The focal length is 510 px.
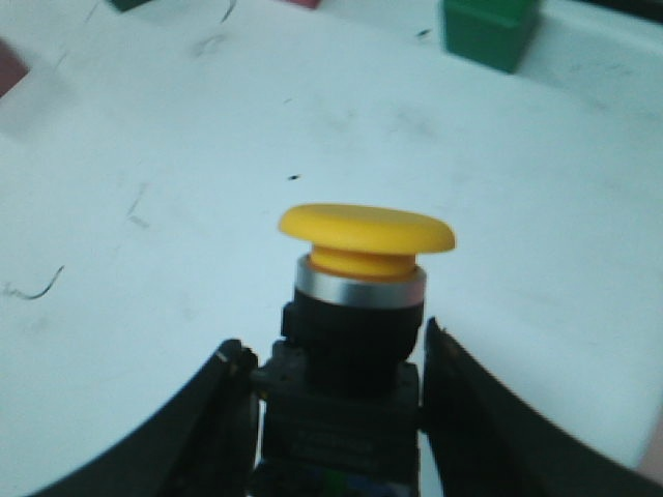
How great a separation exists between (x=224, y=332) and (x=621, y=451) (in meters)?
0.229

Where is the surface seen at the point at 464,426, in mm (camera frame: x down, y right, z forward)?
(33, 23, 88)

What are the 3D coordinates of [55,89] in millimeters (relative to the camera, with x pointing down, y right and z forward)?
(-117, -218, 411)

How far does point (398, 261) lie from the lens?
10.2 cm

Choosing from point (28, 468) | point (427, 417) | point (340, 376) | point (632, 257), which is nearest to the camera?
point (427, 417)

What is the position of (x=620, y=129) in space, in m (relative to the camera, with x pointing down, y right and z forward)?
(-0.064, 0.174, 0.307)

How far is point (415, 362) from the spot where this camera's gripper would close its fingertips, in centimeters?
18.0

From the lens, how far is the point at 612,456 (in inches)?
10.26

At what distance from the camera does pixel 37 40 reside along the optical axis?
43.0cm

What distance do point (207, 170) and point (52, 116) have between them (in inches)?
5.75

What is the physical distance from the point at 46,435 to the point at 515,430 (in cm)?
34.3

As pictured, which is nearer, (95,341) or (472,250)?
(472,250)

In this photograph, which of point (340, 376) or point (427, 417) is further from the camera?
point (340, 376)

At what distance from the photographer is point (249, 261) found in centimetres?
33.4

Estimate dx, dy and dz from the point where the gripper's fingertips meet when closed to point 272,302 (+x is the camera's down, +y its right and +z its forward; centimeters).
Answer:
(1.0, -3.8, 20.6)

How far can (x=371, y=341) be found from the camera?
0.100 meters

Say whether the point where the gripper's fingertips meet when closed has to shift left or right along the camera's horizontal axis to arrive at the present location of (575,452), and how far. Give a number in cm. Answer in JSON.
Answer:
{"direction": "right", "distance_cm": 3.1}

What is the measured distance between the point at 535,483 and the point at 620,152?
0.961ft

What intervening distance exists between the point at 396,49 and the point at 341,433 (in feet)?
1.026

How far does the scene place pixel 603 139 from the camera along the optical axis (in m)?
0.307

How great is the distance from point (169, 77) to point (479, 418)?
37.3 cm

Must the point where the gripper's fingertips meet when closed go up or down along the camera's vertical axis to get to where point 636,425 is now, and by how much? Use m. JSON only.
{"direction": "down", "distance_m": 0.064}

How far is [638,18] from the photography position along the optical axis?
0.322m

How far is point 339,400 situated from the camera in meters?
0.096

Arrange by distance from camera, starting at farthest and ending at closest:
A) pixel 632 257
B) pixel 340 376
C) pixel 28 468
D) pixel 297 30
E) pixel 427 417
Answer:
pixel 297 30 > pixel 28 468 > pixel 632 257 > pixel 340 376 > pixel 427 417

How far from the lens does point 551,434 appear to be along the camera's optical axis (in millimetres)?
76
